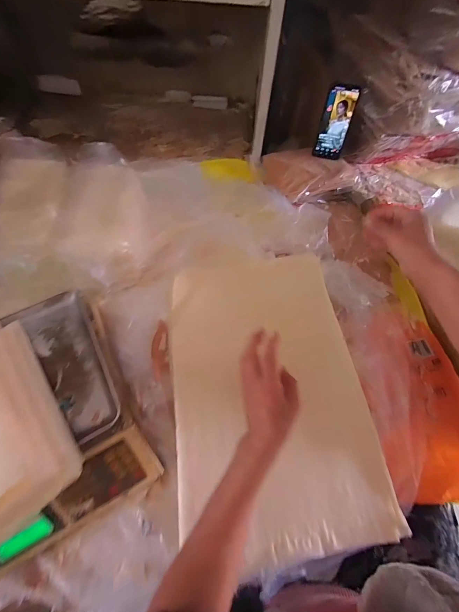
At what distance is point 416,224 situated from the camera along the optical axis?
0.368 m

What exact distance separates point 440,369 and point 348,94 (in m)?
0.664

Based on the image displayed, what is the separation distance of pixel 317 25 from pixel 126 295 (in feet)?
3.086

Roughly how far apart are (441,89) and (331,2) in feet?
1.778

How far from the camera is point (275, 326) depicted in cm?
54.4

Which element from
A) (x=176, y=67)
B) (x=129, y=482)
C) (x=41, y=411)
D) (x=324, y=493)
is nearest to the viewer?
(x=41, y=411)

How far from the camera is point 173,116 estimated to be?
0.979 metres

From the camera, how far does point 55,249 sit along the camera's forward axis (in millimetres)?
483

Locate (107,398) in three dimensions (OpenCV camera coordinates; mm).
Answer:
(-167, 126, 367)

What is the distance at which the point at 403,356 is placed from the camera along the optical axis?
52.0 centimetres

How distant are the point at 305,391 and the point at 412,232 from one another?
310mm

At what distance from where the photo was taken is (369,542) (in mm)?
391

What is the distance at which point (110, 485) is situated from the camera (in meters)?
0.380

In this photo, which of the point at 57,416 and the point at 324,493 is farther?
the point at 324,493

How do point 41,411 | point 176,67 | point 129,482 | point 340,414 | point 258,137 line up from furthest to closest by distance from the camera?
point 176,67, point 258,137, point 340,414, point 129,482, point 41,411

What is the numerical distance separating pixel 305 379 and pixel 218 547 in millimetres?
291

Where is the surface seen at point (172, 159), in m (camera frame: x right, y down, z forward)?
(-0.161, -0.415, 0.758)

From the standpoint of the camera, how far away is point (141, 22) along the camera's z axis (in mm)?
826

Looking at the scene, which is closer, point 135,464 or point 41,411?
point 41,411

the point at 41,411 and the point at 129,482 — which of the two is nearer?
the point at 41,411

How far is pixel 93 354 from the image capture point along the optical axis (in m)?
0.394

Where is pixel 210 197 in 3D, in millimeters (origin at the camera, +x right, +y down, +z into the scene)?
(-47, -261, 644)

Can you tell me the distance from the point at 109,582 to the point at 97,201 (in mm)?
610
